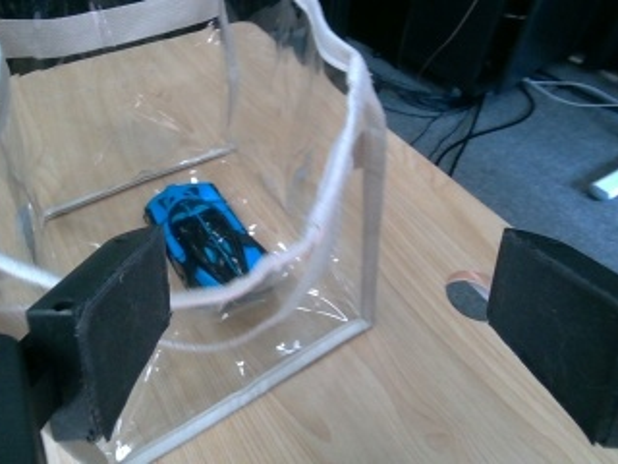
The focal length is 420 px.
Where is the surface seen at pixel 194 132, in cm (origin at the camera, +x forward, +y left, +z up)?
(47.0, 13.1, 11.3)

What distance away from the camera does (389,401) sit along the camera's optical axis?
0.938 feet

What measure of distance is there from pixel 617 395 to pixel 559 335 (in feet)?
0.043

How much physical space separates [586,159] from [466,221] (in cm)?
134.0

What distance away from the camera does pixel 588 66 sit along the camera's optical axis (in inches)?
73.47

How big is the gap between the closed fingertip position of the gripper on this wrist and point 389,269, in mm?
255

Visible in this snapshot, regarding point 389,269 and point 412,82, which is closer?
point 389,269

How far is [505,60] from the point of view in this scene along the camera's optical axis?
1527 millimetres

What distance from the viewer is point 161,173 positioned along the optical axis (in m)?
0.418

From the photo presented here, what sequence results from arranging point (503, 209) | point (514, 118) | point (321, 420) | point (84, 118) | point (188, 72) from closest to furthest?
point (321, 420) < point (84, 118) < point (188, 72) < point (503, 209) < point (514, 118)

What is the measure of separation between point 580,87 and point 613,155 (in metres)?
0.428

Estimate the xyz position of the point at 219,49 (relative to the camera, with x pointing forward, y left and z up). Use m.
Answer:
(0.360, 0.078, 0.159)

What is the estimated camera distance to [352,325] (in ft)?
1.052

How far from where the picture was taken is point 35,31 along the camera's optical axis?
0.275m

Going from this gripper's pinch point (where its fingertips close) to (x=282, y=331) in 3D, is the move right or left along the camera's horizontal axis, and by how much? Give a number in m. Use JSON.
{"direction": "left", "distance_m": 0.023}

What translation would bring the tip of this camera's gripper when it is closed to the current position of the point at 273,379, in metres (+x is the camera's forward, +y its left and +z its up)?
(0.176, 0.028, -0.096)

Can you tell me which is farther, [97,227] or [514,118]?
[514,118]

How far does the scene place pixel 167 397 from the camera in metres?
0.277

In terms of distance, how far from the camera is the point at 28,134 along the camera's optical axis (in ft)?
1.484

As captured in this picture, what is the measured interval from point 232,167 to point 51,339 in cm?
38.3

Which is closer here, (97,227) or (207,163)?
(97,227)

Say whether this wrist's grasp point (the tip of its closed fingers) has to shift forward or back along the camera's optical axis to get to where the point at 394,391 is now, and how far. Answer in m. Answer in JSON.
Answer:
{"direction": "forward", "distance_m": 0.177}

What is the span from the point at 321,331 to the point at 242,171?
0.194 m

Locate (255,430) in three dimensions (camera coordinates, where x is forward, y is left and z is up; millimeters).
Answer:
(268, 34, -127)

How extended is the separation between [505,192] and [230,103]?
3.777 ft

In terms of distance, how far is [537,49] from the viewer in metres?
1.588

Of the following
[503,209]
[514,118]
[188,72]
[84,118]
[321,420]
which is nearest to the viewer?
[321,420]
